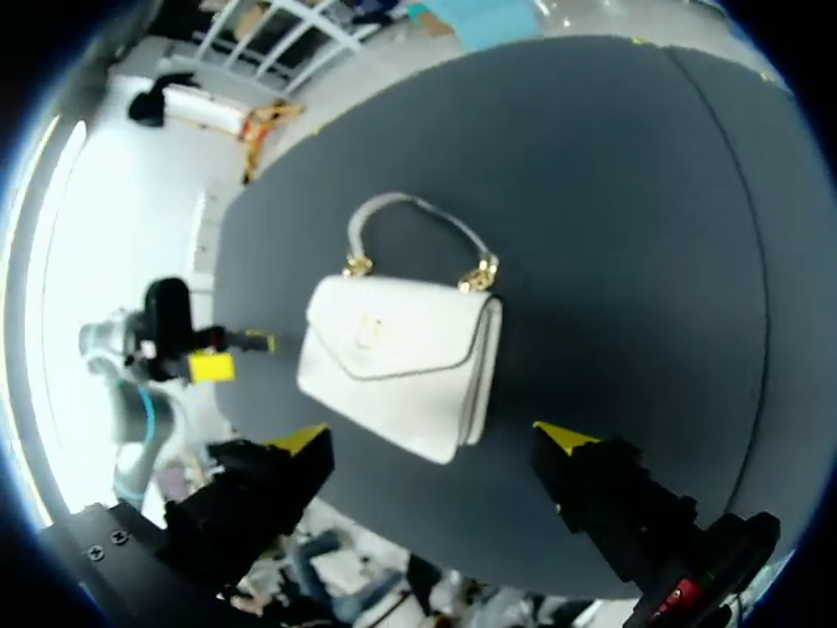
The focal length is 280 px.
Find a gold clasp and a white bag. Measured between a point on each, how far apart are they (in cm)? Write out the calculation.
Gold clasp: pixel (478, 280), depth ≈ 22.8 cm
White bag: pixel (399, 352), depth ≈ 21.3 cm
Offset across the image ≈ 8.6 cm
Depth offset = 22.8 − 21.3 = 1.5 cm
Total distance = √(offset across the image² + depth offset²) = √(8.6² + 1.5²) = 8.7 cm
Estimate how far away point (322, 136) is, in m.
0.403
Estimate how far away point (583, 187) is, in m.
0.195
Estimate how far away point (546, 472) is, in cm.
9.4
